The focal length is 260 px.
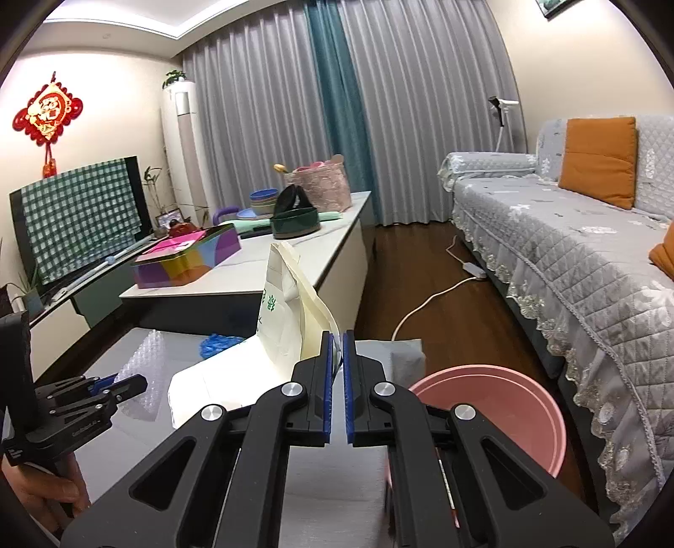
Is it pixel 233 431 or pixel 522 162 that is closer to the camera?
pixel 233 431

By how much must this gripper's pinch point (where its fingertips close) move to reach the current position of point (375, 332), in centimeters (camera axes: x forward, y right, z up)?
(77.9, 13.8, -16.3)

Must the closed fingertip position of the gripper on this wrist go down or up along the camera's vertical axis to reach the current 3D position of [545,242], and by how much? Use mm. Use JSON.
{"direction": "up", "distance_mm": 122}

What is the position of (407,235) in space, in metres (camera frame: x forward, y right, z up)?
(1.888, 0.537, 0.309)

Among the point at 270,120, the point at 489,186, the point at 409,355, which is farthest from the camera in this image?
the point at 270,120

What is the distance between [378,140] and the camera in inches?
74.61

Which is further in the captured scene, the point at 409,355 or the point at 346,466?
the point at 409,355

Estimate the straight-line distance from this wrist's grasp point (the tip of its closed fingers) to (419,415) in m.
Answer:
0.07

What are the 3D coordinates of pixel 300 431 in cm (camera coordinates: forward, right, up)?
(6.6, -1.1, -4.5)

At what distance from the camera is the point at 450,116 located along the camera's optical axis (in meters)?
1.67

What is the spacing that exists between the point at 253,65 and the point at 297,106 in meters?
0.67

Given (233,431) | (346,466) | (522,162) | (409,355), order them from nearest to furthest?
(233,431) → (346,466) → (409,355) → (522,162)

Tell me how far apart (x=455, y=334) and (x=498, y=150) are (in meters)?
1.72

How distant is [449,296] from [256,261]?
81.8 centimetres

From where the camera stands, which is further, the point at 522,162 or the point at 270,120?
the point at 270,120

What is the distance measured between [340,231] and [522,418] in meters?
0.58

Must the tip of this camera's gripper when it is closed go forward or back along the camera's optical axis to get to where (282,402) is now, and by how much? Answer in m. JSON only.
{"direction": "back", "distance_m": 0.057}

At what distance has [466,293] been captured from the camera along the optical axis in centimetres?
101.7

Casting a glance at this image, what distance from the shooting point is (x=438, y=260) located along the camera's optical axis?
1382mm

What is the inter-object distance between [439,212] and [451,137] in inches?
26.21

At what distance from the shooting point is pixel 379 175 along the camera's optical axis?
2.02m

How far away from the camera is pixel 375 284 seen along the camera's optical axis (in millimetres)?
1250

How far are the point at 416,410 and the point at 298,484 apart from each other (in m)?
0.22

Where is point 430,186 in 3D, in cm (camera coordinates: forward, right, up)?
(197.0, 77.9, 74.9)

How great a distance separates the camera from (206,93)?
185.2 cm

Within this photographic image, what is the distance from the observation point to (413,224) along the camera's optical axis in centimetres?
214.2

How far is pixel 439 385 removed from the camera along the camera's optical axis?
13.52 inches
